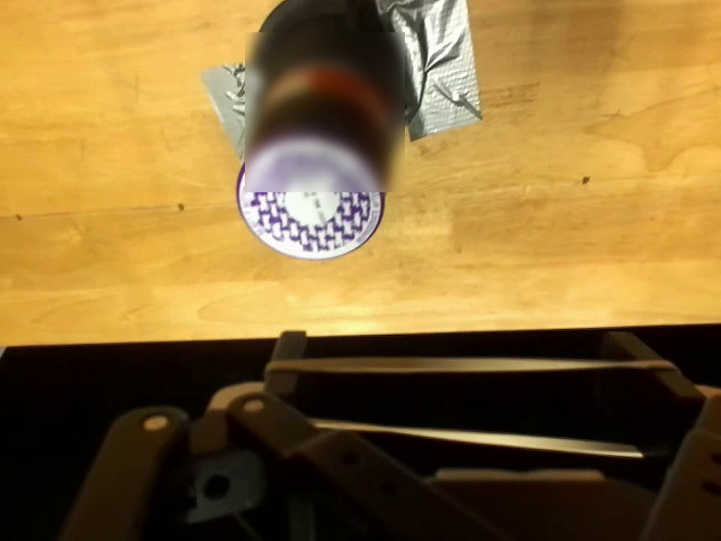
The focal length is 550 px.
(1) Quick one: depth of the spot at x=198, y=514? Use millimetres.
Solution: Around 110 mm.
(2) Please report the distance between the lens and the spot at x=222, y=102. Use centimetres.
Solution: Somewhere near 35.1 cm.
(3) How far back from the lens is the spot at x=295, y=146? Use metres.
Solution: 0.222 m.
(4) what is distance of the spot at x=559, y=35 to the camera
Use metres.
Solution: It's about 0.314 m away.
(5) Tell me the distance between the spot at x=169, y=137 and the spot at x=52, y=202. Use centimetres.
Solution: ~11.8 cm
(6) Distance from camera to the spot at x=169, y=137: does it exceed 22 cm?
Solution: yes
